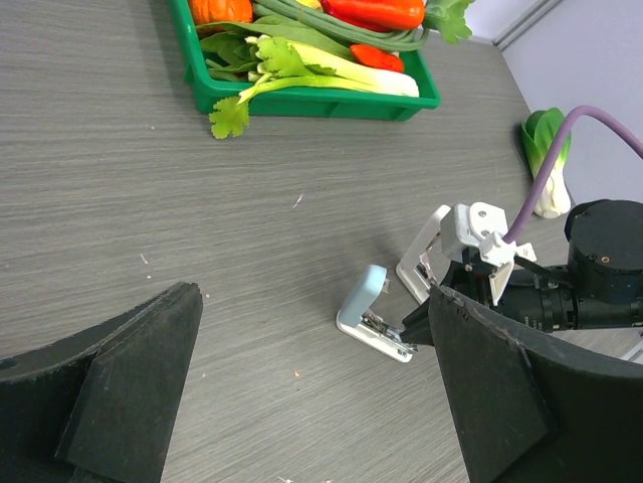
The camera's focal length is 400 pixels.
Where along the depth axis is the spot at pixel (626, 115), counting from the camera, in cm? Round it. 78
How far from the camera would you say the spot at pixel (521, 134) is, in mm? 817
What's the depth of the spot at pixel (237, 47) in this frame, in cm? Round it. 44
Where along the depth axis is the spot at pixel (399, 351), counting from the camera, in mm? 451
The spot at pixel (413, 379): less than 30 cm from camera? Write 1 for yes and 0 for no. 0
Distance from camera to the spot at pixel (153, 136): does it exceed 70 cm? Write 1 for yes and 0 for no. 0
